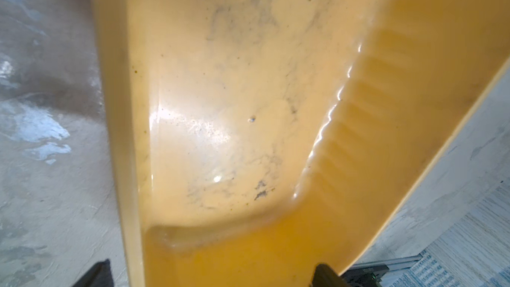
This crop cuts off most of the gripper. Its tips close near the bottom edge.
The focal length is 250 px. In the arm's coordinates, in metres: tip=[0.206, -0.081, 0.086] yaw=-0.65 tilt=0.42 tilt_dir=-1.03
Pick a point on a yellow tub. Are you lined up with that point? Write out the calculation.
Yellow tub: pixel (307, 45)
Where the gripper would land: (171, 156)
Gap right in the picture: about 0.083 m
Gap up in the picture: about 0.053 m
Picture right, in the arm's axes = (cos(yaw), sin(yaw)) = (cos(-0.65), sin(-0.65)) = (0.796, -0.605)
Picture up, in the arm's axes = (-sin(yaw), cos(yaw)) = (0.605, 0.796)
Move = gap right * picture right + gap up * picture up = 0.083 * (0.796, -0.605) + 0.053 * (0.605, 0.796) = (0.098, -0.008) m
Goal = tip + move = (0.206, -0.081) + (0.098, -0.008) = (0.304, -0.089) m
Distance to move = sqrt(0.098^2 + (-0.008)^2) = 0.098 m
Lined up (within 0.02 m)? 0.098 >= 0.02, so no
